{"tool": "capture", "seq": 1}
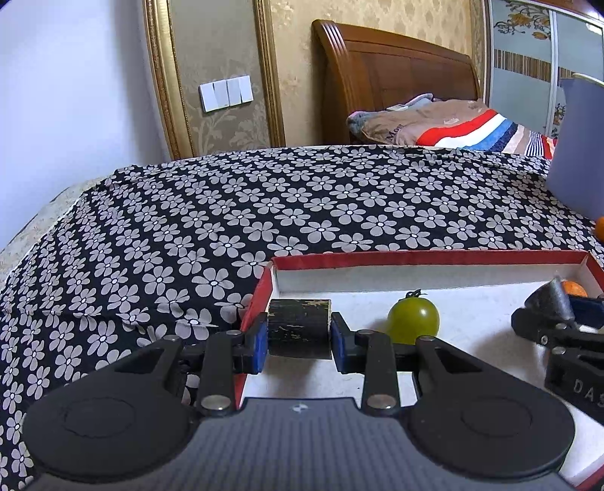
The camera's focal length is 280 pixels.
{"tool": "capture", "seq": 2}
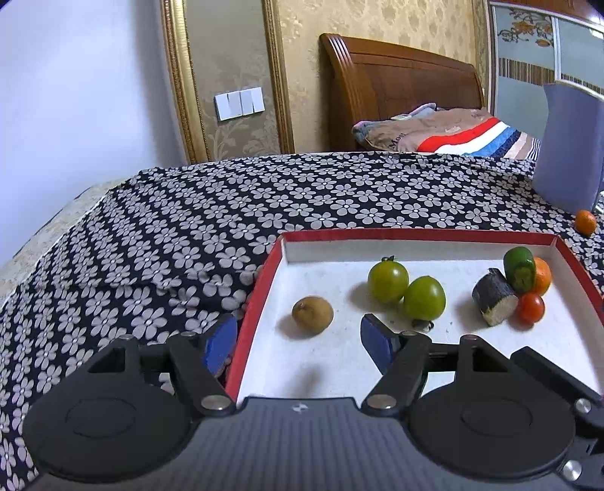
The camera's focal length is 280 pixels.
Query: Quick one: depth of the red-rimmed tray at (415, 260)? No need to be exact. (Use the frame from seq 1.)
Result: 19 centimetres.
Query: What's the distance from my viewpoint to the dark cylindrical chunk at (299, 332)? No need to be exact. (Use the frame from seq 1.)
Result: 14 centimetres.
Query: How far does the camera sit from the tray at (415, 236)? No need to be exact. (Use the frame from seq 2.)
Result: 25 centimetres.
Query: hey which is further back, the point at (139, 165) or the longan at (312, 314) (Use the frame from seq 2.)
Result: The point at (139, 165).
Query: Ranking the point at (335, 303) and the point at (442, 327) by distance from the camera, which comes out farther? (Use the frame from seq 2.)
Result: The point at (335, 303).
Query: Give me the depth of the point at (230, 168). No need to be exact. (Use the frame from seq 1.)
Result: 44 centimetres.
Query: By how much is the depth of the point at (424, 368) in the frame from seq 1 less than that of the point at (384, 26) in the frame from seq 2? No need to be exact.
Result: 101 centimetres.
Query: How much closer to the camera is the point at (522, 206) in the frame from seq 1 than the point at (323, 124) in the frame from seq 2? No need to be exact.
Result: 85 centimetres.
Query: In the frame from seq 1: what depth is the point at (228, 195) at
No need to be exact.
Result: 37 centimetres.
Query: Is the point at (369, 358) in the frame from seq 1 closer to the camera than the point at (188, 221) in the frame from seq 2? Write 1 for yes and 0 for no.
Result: 1
